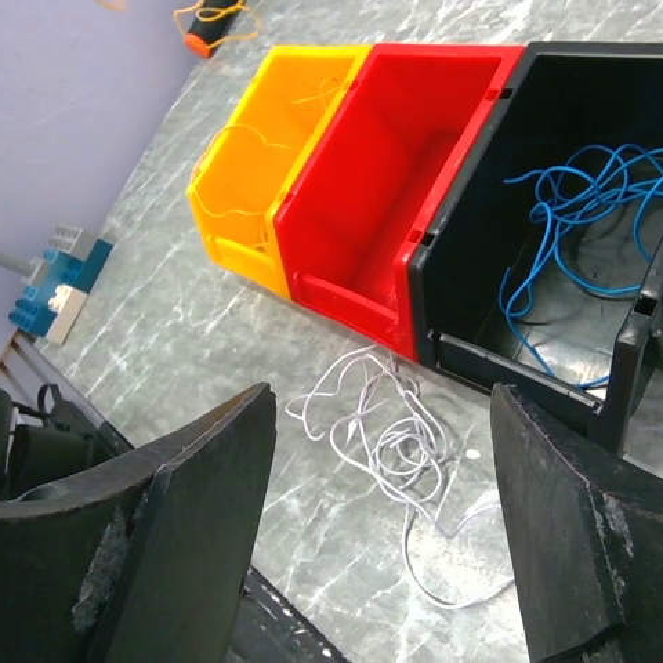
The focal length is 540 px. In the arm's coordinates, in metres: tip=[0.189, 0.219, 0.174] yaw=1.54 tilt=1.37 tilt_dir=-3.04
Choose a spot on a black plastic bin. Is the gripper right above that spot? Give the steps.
Black plastic bin: pixel (571, 97)
Where the gripper would land: (570, 486)
Error right in the image ≈ 0.043 m
Error up in the image ≈ 0.197 m
Image right, in the arm's axes = (cos(yaw), sin(yaw)) = (cos(1.54), sin(1.54)) = (0.031, 1.000)
Image up, in the arm's axes = (-sin(yaw), cos(yaw)) = (-1.000, 0.031)
Move = error right · image right + error up · image up = 0.043 · (0.031, 1.000) + 0.197 · (-1.000, 0.031) = (-0.196, 0.049) m
Goal = tip + move = (0.189, 0.219) + (-0.196, 0.049) = (-0.007, 0.268) m
Length of the move = √((-0.196)² + 0.049²) = 0.202 m
Lined up (within 0.02 m)? 0.202 ≥ 0.02, so no
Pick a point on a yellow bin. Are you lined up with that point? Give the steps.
Yellow bin: pixel (245, 176)
Where the gripper would land: (570, 486)
Error right in the image ≈ -0.216 m
Error up in the image ≈ 0.258 m
Image right, in the arm's axes = (cos(yaw), sin(yaw)) = (cos(1.54), sin(1.54)) = (0.031, 1.000)
Image up, in the arm's axes = (-sin(yaw), cos(yaw)) = (-1.000, 0.031)
Move = error right · image right + error up · image up = -0.216 · (0.031, 1.000) + 0.258 · (-1.000, 0.031) = (-0.265, -0.208) m
Goal = tip + move = (0.189, 0.219) + (-0.265, -0.208) = (-0.076, 0.011) m
Length of the move = √((-0.265)² + (-0.208)²) = 0.337 m
Lined up (within 0.02 m)? 0.337 ≥ 0.02, so no
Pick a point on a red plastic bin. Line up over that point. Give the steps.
Red plastic bin: pixel (355, 214)
Where the gripper would land: (570, 486)
Error right in the image ≈ -0.119 m
Error up in the image ≈ 0.196 m
Image right, in the arm's axes = (cos(yaw), sin(yaw)) = (cos(1.54), sin(1.54)) = (0.031, 1.000)
Image up, in the arm's axes = (-sin(yaw), cos(yaw)) = (-1.000, 0.031)
Move = error right · image right + error up · image up = -0.119 · (0.031, 1.000) + 0.196 · (-1.000, 0.031) = (-0.200, -0.113) m
Goal = tip + move = (0.189, 0.219) + (-0.200, -0.113) = (-0.011, 0.106) m
Length of the move = √((-0.200)² + (-0.113)²) = 0.230 m
Already lined up (within 0.02 m)? 0.230 ≥ 0.02, so no
